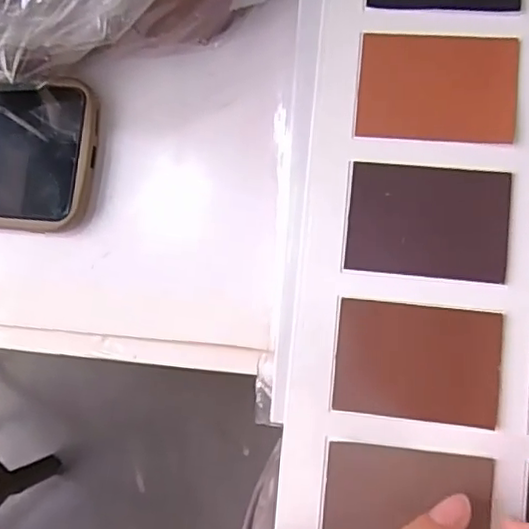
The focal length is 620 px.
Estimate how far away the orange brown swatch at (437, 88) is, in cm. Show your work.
Edge pixels: (358, 84), (517, 92)
Physical size ≈ 7.0 cm
Size in the image = √((517 − 358)² + (92 − 84)²) = 159 px
Depth = focal length × physical size / size in the image = 620 × 7.0 / 159 = 27.3 cm
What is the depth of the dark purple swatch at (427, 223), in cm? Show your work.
Edge pixels: (348, 214), (508, 229)
Physical size ≈ 7.0 cm
Size in the image = √((508 − 348)² + (229 − 214)²) = 161 px
Depth = focal length × physical size / size in the image = 620 × 7.0 / 161 = 27.0 cm
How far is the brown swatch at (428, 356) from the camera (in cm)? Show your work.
Edge pixels: (336, 354), (500, 372)
Physical size ≈ 7.0 cm
Size in the image = √((500 − 336)² + (372 − 354)²) = 165 px
Depth = focal length × physical size / size in the image = 620 × 7.0 / 165 = 26.3 cm
